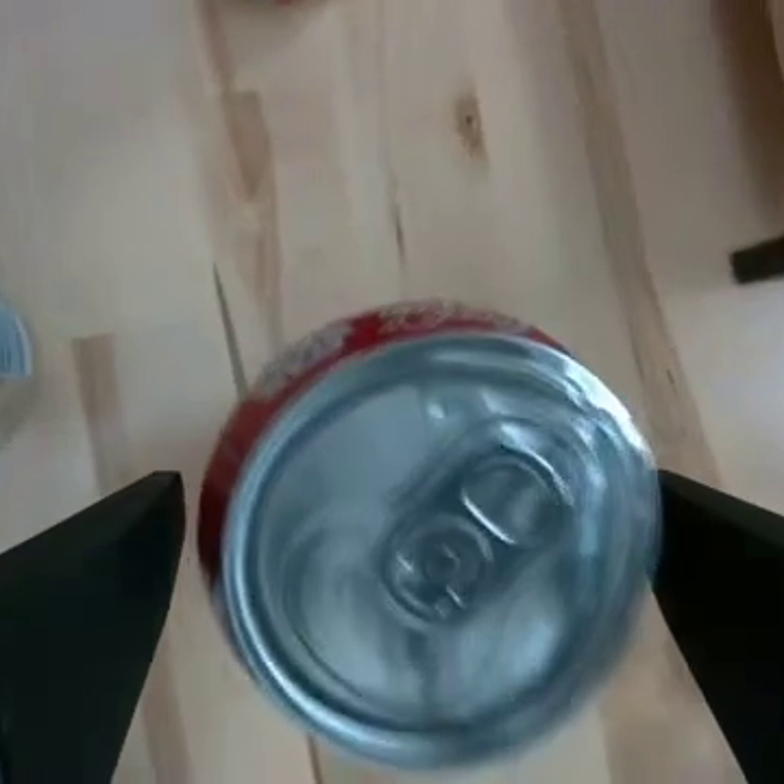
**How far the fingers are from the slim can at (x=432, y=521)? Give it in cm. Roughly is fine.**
approx 2 centimeters

